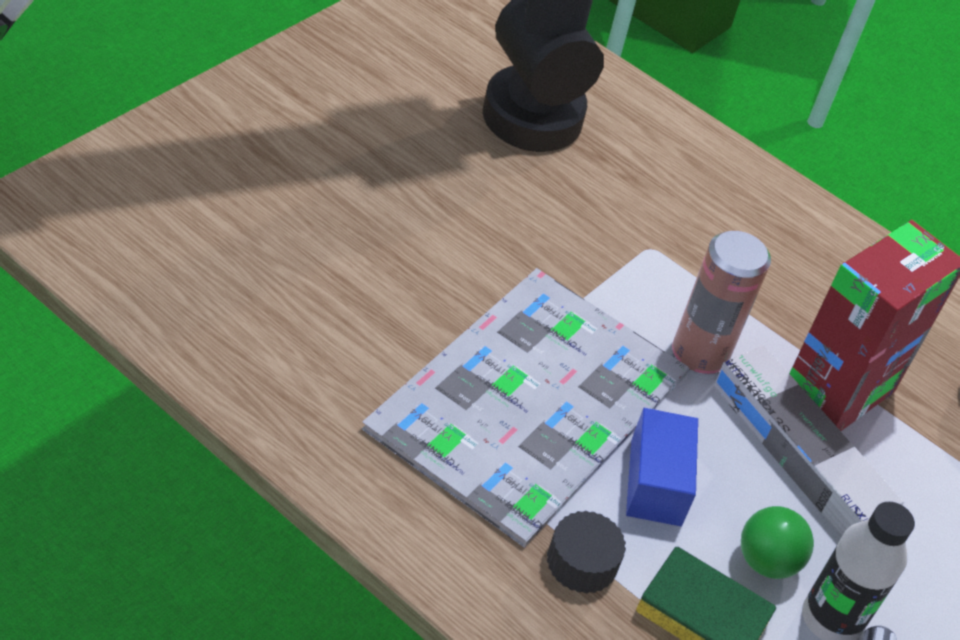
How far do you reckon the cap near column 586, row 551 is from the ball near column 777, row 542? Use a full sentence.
The segment joining the cap near column 586, row 551 and the ball near column 777, row 542 has a length of 0.15 metres.
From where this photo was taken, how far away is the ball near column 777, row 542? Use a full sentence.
The camera is separated from the ball near column 777, row 542 by 1.14 metres.
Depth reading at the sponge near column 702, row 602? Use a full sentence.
Seen from the camera, the sponge near column 702, row 602 lies at a depth of 1.13 metres.
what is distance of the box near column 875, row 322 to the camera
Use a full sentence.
The distance from the camera to the box near column 875, row 322 comes out to 1.18 metres.
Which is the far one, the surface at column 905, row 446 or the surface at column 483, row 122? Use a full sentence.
Checking the surface at column 905, row 446 against the surface at column 483, row 122, the farther from the camera turns out to be the surface at column 483, row 122.
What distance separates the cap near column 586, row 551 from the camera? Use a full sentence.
The depth of the cap near column 586, row 551 is 1.14 metres.
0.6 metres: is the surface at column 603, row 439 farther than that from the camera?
yes
